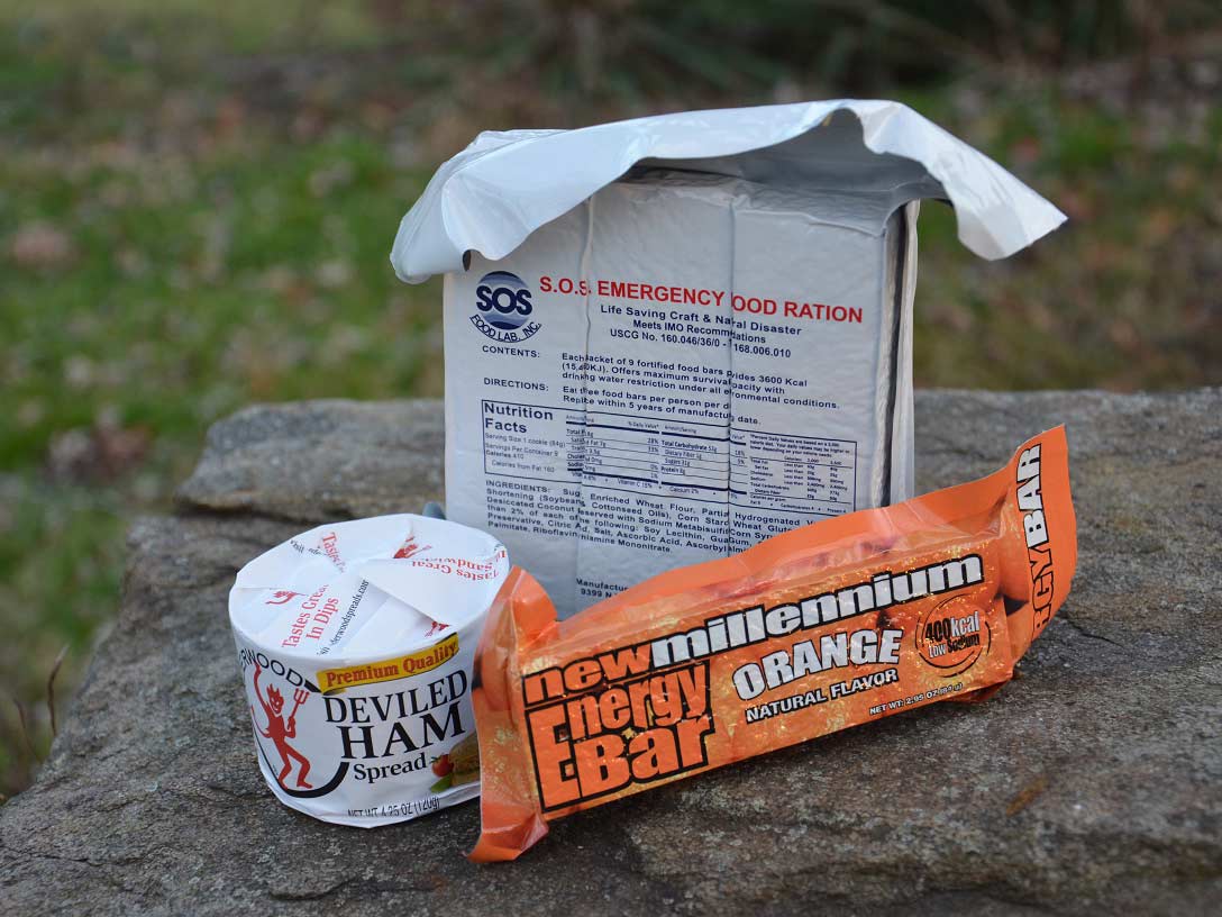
### How far away does the nutrition facts label seen at (674, 459) sit from the point where this was shot?
[a] 13.0 inches
[b] 20.1 inches
[b] 20.1 inches

### Say whether the orange energy bar package seen at (764, 647) is located less than 10 inches from the camera that shot this.
[a] Yes
[b] No
[b] No

### Depth to the can lid seen at (368, 587), please.
[a] 10.5 inches
[b] 18.9 inches
[c] 5.8 inches
[d] 3.2 inches
[b] 18.9 inches

### Say the depth of the point at (1103, 650).
[a] 39.2 inches
[b] 19.8 inches
[b] 19.8 inches

